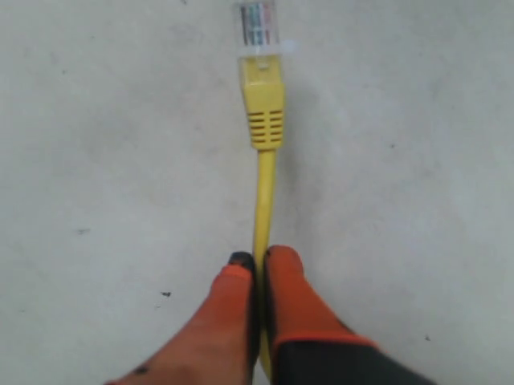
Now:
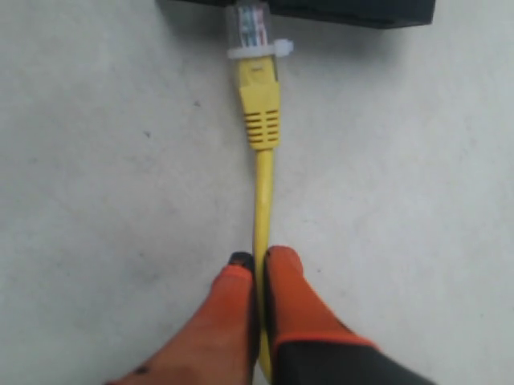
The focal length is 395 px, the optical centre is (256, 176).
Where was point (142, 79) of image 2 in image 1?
out of view
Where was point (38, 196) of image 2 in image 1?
[107, 66]
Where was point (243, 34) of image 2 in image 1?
moved
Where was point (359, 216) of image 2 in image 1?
[441, 72]
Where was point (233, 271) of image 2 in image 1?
on the gripper
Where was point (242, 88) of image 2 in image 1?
moved
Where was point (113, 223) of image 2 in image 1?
[173, 91]
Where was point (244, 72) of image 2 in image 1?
moved
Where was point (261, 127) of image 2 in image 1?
moved
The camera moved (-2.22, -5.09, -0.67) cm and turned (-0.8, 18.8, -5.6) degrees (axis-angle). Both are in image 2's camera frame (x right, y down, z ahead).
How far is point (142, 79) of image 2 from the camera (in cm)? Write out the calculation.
Same point in image 1: out of view, so can't triangulate
Estimated depth: about 11.9 cm
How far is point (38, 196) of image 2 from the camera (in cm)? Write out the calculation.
Same point in image 1: (107, 66)
Lens distortion: small
Corrected for the turn = (107, 66) rotated by (0.8, -18.8, 5.6) degrees = (-55, 12)
Disparity in y = 12 - 196 = -184 px
Pixels from centre = 12 - 176 = -164 px
Depth = (focal length * move down - pixels from centre * move ahead) / disparity = (395 * (-5.09) - (-164) * (-0.67)) / (-184) = (-2010.55 - 109.88) / (-184) = -2120.43 / (-184) = 11.5 cm
